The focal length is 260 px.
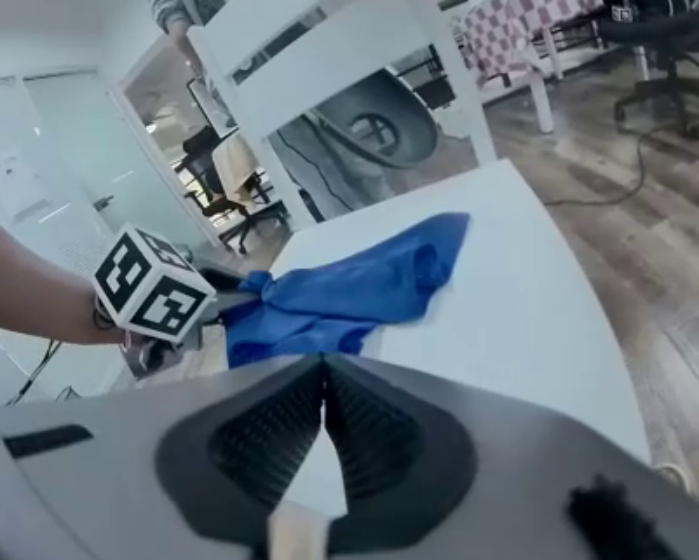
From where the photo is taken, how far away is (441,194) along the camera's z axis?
0.346 metres

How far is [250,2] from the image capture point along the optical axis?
9.23 inches

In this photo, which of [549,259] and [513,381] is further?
[549,259]

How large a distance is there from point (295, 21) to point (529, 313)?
440 mm

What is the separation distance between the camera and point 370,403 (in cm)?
8.6

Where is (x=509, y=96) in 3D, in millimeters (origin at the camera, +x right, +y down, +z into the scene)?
(1444, -1505, 1746)

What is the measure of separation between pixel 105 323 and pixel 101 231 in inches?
85.52

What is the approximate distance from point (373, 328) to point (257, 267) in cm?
156.2

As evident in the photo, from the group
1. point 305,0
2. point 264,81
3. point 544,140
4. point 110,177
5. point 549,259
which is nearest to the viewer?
point 549,259

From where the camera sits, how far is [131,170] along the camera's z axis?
185.8 cm

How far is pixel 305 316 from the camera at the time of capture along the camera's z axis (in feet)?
0.939

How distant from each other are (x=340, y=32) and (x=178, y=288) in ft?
1.207

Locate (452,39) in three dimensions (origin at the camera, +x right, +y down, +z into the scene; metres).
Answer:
(0.139, -0.293, 0.235)

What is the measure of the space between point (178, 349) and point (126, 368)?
1880mm

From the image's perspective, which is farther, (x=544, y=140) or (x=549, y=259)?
(x=544, y=140)

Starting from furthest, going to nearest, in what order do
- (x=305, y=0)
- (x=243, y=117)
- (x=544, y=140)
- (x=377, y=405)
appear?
(x=544, y=140), (x=243, y=117), (x=305, y=0), (x=377, y=405)

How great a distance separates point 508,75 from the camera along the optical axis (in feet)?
5.605

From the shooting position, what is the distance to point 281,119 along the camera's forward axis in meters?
0.358

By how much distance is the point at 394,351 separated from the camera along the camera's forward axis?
0.217m

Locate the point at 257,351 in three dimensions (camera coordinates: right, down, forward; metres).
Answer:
(-0.097, 0.079, 0.275)

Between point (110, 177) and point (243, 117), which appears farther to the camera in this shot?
point (110, 177)

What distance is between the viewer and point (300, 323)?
279mm

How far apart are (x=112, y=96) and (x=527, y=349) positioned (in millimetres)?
3465
